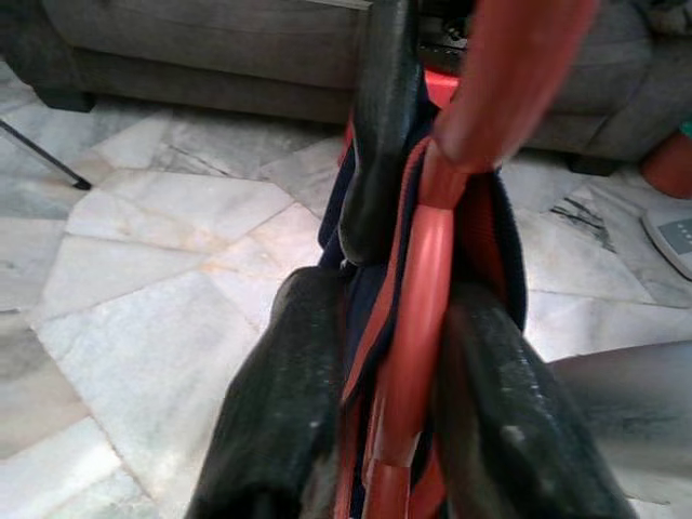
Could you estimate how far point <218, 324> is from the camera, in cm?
approx. 91.4 centimeters

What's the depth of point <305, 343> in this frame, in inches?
approx. 2.5 inches

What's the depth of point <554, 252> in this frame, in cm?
approx. 113.6 centimeters

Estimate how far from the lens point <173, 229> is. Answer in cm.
approx. 104.2 centimeters

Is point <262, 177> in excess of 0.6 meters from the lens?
yes

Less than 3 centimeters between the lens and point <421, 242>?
no

